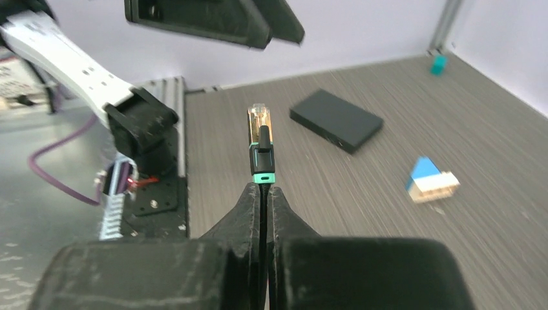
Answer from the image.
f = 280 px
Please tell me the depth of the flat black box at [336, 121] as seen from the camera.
Roughly 54 centimetres from the viewpoint.
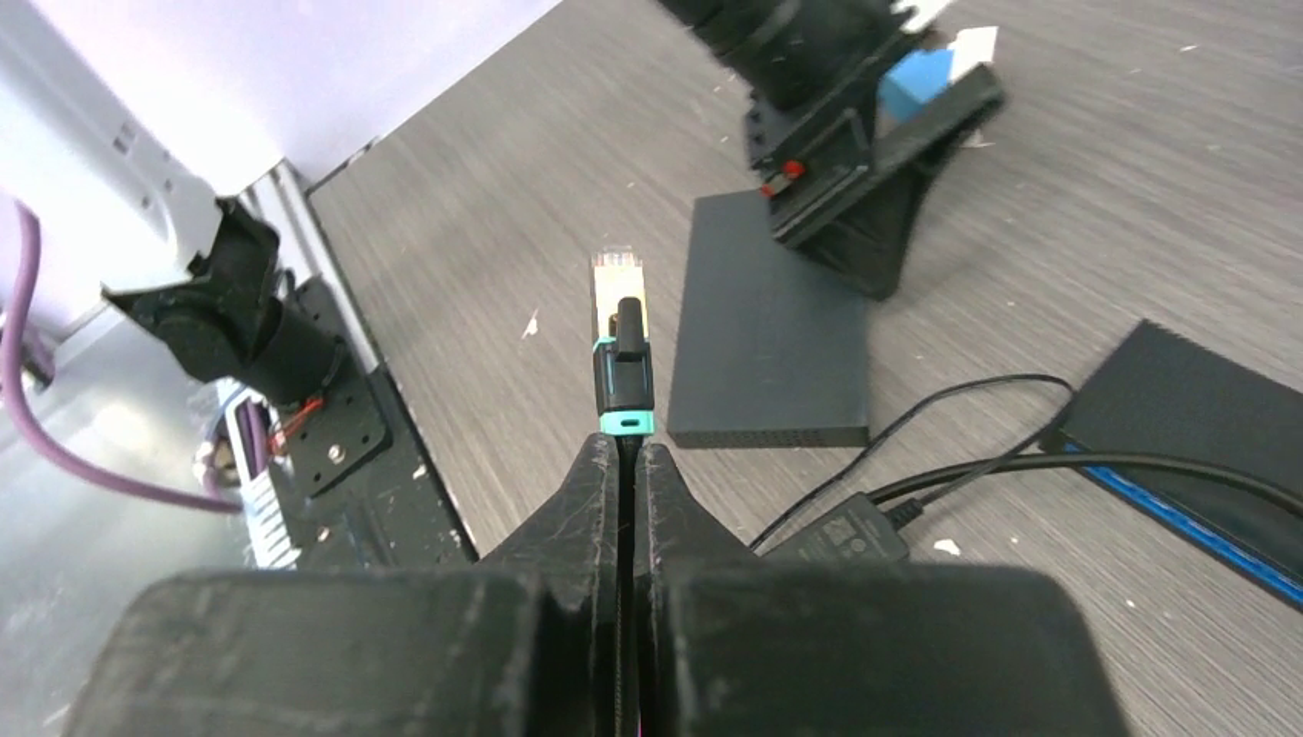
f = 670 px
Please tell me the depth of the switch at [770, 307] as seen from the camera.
Roughly 35 centimetres from the viewpoint.
